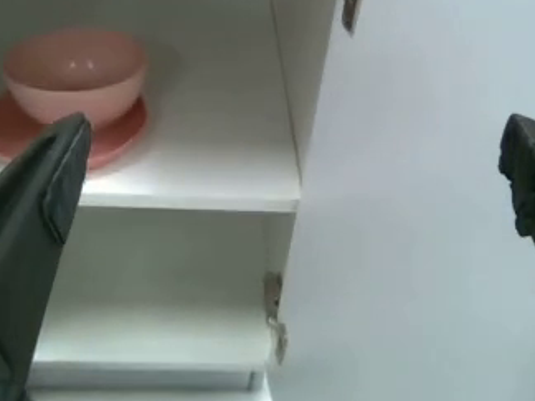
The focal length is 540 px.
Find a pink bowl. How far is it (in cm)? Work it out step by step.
Position in the image: (75, 70)
Edges: (3, 69), (143, 83)
Apparent span = sqrt((143 - 3)^2 + (83 - 69)^2) = 141 px
Real span ≈ 13.6 cm
Distance from the camera = focal length * real span / apparent span = 540 * 13.6 / 141 = 52.1 cm
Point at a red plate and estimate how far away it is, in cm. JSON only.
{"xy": [9, 129], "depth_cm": 51.6}
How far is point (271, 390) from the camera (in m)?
0.693
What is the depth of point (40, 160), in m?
0.103
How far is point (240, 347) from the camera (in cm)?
67.2
